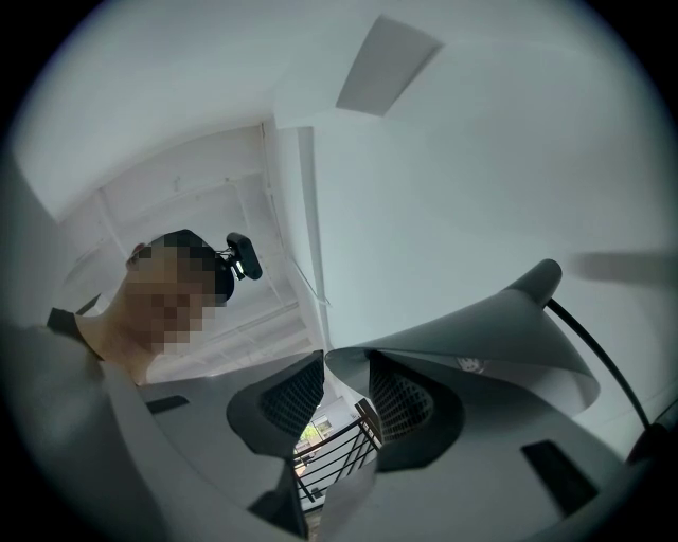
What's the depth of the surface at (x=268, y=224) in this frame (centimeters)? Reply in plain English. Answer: From the lens, the surface at (x=268, y=224) is about 169.4 cm away.
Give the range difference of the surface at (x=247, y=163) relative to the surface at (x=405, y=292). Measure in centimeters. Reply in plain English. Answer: The extra depth of the surface at (x=247, y=163) over the surface at (x=405, y=292) is 67.5 cm.
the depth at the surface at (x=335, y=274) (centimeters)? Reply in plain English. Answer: The surface at (x=335, y=274) is at a depth of 95.3 cm.
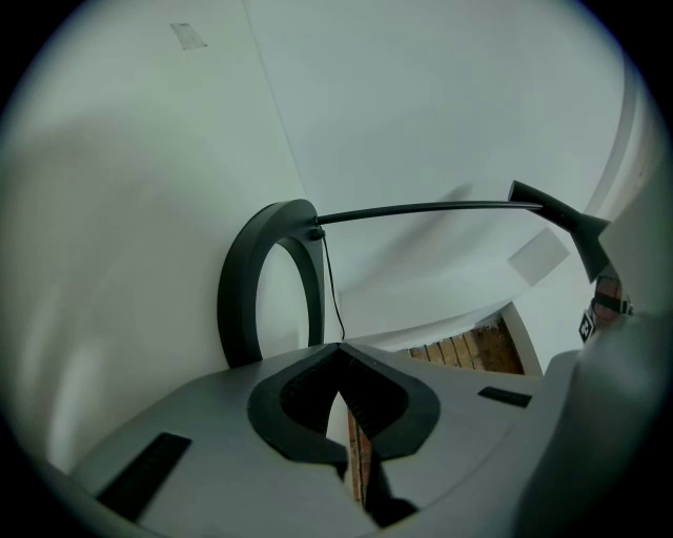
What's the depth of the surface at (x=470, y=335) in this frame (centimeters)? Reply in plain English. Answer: From the lens, the surface at (x=470, y=335) is about 46.9 cm away.
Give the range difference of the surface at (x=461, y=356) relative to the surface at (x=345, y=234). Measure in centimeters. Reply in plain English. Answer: The extra depth of the surface at (x=461, y=356) over the surface at (x=345, y=234) is 11.5 cm.
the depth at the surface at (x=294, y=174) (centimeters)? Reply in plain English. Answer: The surface at (x=294, y=174) is at a depth of 20.7 cm.
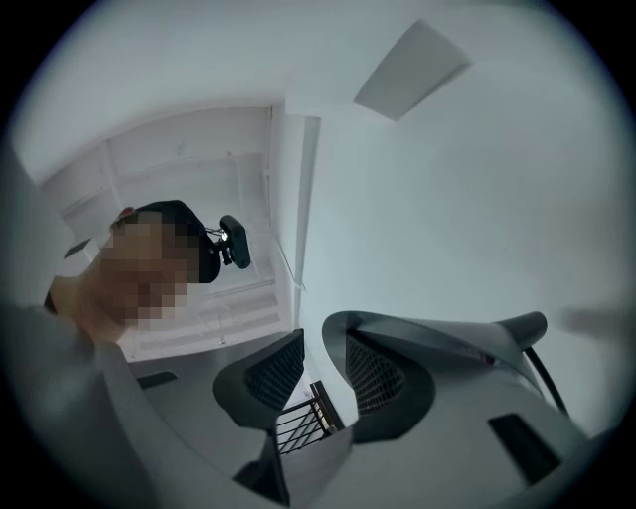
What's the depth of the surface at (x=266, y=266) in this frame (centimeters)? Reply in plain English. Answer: From the lens, the surface at (x=266, y=266) is about 253.3 cm away.
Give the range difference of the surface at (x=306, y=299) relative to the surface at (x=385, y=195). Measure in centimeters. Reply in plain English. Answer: The extra depth of the surface at (x=306, y=299) over the surface at (x=385, y=195) is 92.6 cm.
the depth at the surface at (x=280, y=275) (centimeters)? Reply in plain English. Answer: The surface at (x=280, y=275) is at a depth of 203.4 cm.
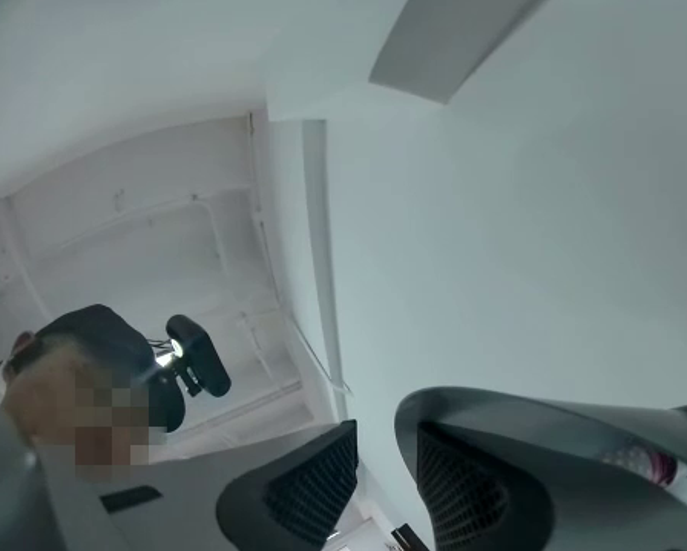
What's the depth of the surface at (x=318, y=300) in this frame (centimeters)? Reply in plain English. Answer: From the lens, the surface at (x=318, y=300) is about 91.6 cm away.
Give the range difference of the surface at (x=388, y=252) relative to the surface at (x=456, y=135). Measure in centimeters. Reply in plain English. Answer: The extra depth of the surface at (x=388, y=252) over the surface at (x=456, y=135) is 22.7 cm.
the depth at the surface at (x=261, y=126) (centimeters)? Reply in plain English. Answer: The surface at (x=261, y=126) is at a depth of 107.8 cm.
